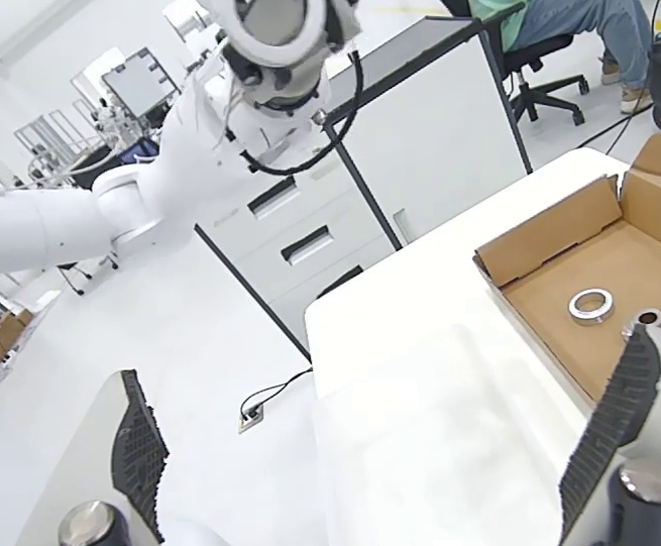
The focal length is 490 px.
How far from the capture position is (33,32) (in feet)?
18.43

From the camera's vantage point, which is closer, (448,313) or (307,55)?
(307,55)

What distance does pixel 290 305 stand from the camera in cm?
121.4

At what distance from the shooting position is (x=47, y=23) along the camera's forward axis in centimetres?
559.9

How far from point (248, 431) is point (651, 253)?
1.63 m

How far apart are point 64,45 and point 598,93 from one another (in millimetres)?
5460

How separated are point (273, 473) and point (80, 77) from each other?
5446 millimetres

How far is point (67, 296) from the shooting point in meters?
5.29

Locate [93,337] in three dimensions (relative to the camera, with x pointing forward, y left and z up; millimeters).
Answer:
(3876, 1819, -504)

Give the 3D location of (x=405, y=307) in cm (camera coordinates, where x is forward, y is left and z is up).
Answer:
(78.2, -11.0, -5.6)

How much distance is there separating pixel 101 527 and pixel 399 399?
0.57 metres

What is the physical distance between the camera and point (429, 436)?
0.54 m

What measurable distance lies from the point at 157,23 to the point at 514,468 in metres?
6.20

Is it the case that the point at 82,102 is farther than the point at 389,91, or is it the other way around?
the point at 82,102

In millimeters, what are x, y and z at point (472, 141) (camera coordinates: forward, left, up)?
(1098, -305, 292)

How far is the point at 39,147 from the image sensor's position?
18.638 ft

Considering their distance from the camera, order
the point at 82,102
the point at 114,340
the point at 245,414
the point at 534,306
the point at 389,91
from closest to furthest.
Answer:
the point at 534,306 → the point at 389,91 → the point at 245,414 → the point at 114,340 → the point at 82,102

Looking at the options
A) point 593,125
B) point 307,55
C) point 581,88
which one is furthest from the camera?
point 581,88

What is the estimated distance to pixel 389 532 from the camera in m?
0.47

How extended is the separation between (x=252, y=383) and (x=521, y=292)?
168.5cm

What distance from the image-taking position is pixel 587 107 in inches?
93.38

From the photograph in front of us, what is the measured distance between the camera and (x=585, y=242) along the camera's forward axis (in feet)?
2.14

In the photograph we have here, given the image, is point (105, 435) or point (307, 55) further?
point (307, 55)
